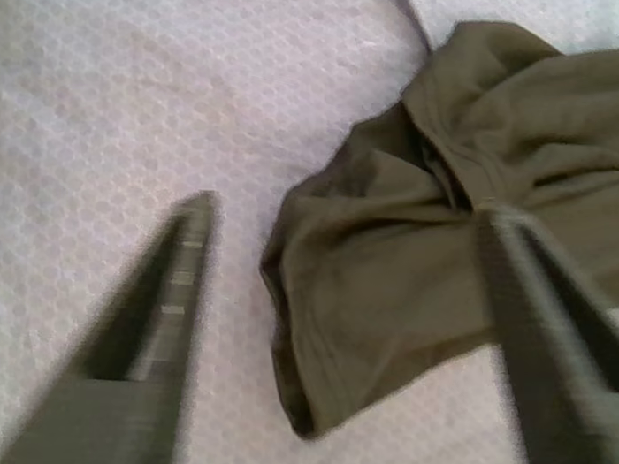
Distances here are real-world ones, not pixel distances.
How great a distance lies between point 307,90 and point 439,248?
101 mm

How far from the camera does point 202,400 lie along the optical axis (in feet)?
0.861

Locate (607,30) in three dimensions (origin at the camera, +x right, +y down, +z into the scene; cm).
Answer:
(17.9, -12.1, 34.7)

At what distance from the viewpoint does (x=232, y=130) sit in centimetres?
27.0

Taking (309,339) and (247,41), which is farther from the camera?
(247,41)

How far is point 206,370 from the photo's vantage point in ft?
0.868

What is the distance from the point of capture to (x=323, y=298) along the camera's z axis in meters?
0.243

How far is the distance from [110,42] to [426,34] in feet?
0.524

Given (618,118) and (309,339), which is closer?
(309,339)

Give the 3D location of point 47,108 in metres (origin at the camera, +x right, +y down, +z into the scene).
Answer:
(-0.122, -0.057, 0.263)

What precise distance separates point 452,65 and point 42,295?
217mm

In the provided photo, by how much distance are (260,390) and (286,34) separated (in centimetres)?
17.2

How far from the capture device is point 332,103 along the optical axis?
0.932 feet

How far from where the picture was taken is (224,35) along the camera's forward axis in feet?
0.909

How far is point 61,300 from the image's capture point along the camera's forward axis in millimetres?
250

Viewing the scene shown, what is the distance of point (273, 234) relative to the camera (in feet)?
0.840
